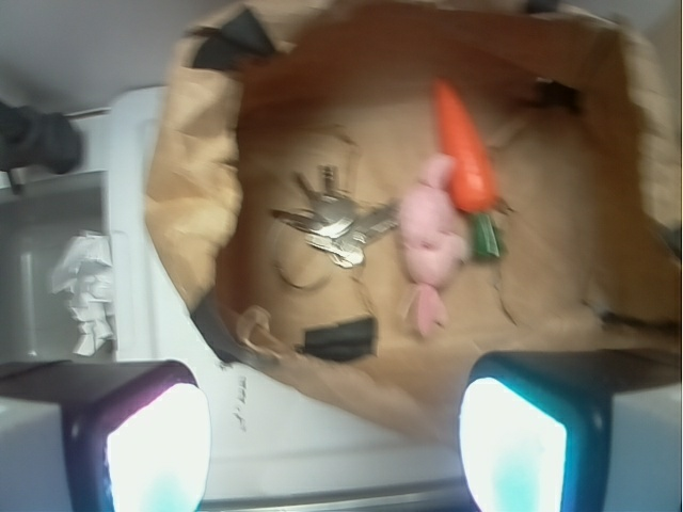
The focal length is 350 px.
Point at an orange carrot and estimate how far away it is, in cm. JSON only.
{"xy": [473, 184], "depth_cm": 22.7}
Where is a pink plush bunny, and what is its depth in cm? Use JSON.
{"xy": [434, 250], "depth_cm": 21.0}
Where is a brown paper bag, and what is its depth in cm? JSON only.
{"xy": [589, 178], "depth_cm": 23.7}
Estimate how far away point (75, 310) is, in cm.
27.1
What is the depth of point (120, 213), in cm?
24.7
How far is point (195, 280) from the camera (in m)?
0.116
